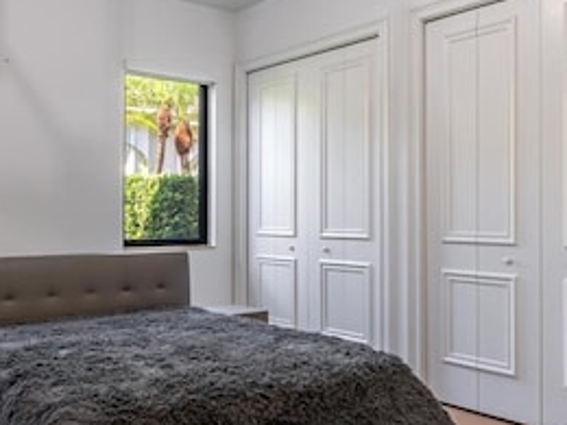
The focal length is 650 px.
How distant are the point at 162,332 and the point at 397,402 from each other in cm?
127

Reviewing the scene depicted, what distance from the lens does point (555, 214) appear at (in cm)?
339

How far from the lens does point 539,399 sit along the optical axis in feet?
11.3

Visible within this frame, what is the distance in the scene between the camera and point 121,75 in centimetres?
456

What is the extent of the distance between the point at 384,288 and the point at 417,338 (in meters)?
0.37

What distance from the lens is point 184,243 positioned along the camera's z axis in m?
5.04

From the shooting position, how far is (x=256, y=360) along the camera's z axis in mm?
2626

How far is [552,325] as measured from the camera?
11.1 feet

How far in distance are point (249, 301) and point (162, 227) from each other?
2.97ft

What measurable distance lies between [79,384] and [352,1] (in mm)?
3140

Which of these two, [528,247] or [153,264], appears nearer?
[528,247]

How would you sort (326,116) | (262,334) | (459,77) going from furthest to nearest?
(326,116), (459,77), (262,334)

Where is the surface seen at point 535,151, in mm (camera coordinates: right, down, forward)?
(1292, -314, 3467)

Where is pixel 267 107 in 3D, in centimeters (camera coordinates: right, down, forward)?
(-14, -81, 500)

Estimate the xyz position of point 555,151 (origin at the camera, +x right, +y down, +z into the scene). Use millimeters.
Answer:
(1360, -307, 3392)

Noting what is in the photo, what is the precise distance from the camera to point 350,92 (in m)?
4.40

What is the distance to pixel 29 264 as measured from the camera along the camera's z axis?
3.80m

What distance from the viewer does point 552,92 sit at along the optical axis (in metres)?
3.40

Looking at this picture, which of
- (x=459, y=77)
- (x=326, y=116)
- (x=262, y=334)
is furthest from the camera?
(x=326, y=116)

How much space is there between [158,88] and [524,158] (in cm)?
270

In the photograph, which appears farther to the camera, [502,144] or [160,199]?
[160,199]

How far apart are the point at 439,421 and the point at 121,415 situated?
140 centimetres

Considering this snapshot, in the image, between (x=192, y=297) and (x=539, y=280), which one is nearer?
(x=539, y=280)
